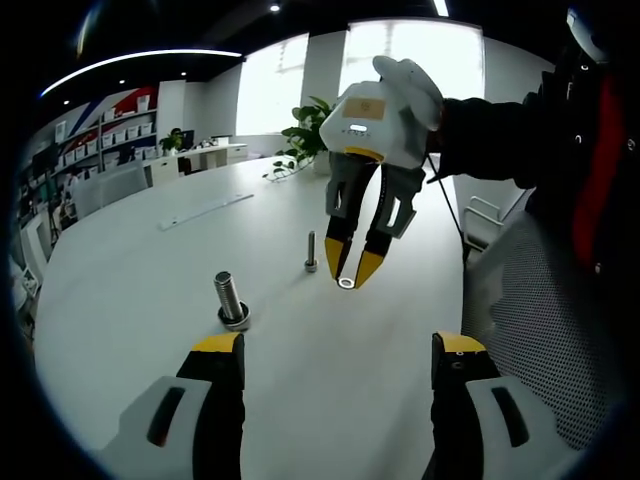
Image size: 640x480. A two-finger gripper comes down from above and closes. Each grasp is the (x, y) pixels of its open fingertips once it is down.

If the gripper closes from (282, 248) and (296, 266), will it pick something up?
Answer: No

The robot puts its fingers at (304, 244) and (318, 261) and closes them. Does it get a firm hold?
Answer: Yes

